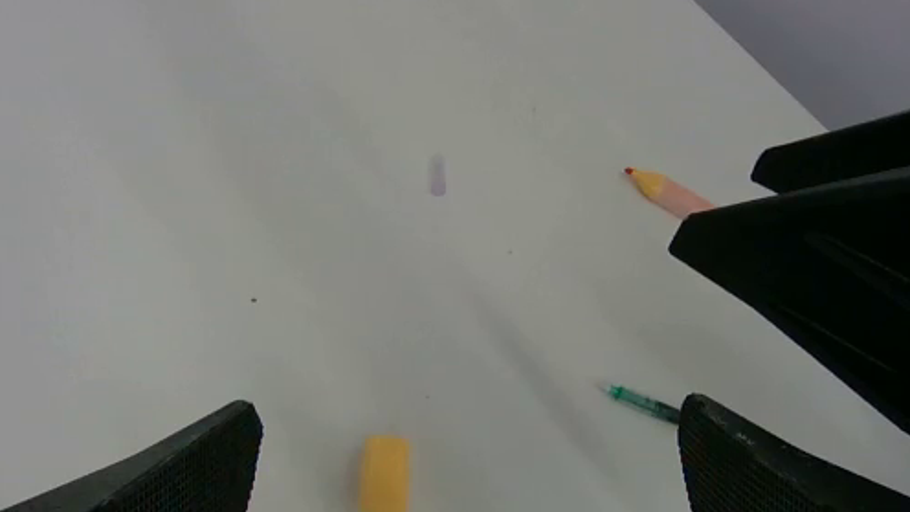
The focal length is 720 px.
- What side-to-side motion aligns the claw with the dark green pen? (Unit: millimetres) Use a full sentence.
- Compared with the fingertips, the dark green pen sits off to the side by 91 mm right.
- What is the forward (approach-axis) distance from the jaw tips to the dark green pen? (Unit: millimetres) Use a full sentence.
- Along the gripper's pointing direction, the dark green pen lies ahead of the fingertips by 165 mm.
